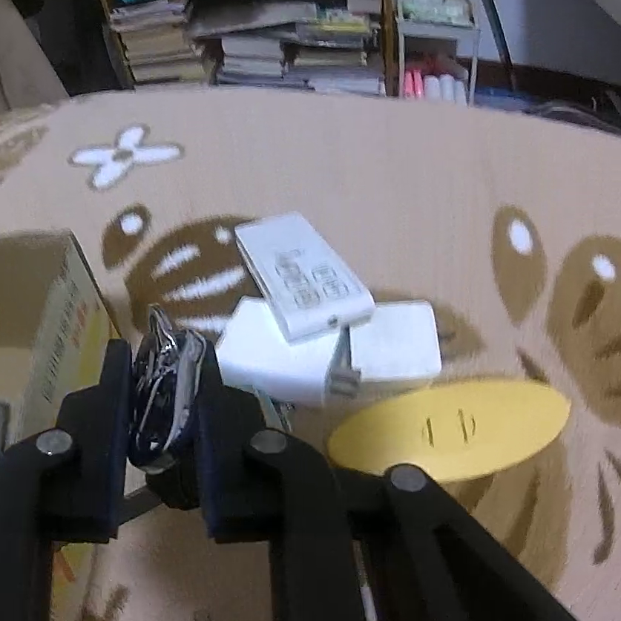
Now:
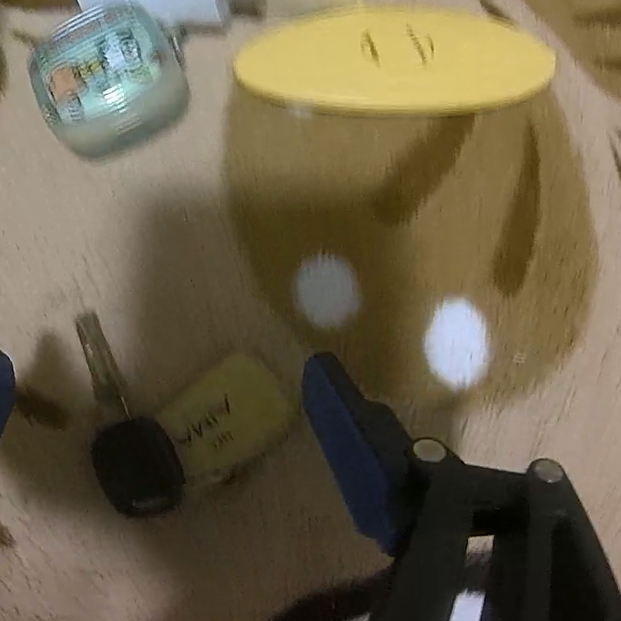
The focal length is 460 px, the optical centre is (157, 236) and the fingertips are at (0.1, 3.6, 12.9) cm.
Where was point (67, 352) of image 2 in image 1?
out of view
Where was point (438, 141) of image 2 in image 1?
[464, 497]
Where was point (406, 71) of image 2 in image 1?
[451, 449]
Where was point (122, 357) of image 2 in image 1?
out of view
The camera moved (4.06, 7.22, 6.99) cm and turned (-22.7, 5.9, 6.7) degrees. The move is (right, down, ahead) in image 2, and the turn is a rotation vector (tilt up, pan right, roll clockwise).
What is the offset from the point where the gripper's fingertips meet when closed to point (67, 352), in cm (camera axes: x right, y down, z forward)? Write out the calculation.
Same point in image 1: out of view, so can't triangulate
Estimated depth ≈ 14.5 cm
Right of the camera ≈ -3.0 cm
Down from the camera ≈ 3.8 cm
From the fingertips = (right, down, depth) - fingertips = (-3.0, 3.8, 14.5) - (0.1, 3.6, 12.9) = (-3.1, 0.2, 1.6) cm
If I closed now, would that point be between the fingertips? maybe
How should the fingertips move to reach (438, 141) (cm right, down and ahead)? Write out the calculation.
Same point in image 1: (464, 497)
Lens distortion: too large to triangulate
Estimated depth ≈ 14.0 cm
Right of the camera ≈ 10.1 cm
Down from the camera ≈ -3.4 cm
From the fingertips = (right, down, depth) - fingertips = (10.1, -3.4, 14.0) - (0.1, 3.6, 12.9) = (10.0, -7.0, 1.1) cm
If I closed now, would that point be between the fingertips? no
